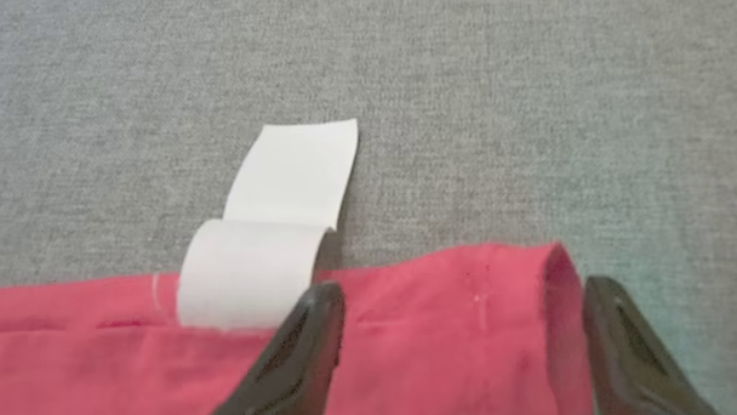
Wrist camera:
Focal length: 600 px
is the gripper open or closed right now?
it's open

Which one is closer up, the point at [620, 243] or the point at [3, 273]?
Weighing the point at [620, 243] against the point at [3, 273] for camera distance, the nearer is the point at [620, 243].

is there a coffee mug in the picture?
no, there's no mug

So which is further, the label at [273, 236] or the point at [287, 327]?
Between the label at [273, 236] and the point at [287, 327], the object deeper in the scene is the label at [273, 236].

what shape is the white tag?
it's a rectangular strip that curls over on itself.

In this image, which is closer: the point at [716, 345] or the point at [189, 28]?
Of the point at [189, 28] and the point at [716, 345], the one nearer the lens is the point at [716, 345].

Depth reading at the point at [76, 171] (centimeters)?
The distance from the camera to the point at [76, 171] comes out to 16.3 cm.

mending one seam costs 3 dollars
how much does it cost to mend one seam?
mending one seam costs 3 dollars.

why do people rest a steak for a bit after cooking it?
resting helps the meat hold on to its juices when you cut it.

